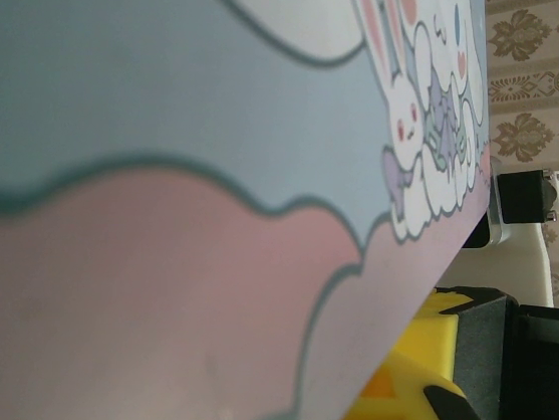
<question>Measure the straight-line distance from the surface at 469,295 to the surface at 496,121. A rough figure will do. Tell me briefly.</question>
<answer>roughly 20 inches</answer>
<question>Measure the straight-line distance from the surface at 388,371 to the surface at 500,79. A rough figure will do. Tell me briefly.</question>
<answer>roughly 23 inches</answer>
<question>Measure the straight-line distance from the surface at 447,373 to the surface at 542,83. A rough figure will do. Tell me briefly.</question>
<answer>roughly 22 inches</answer>
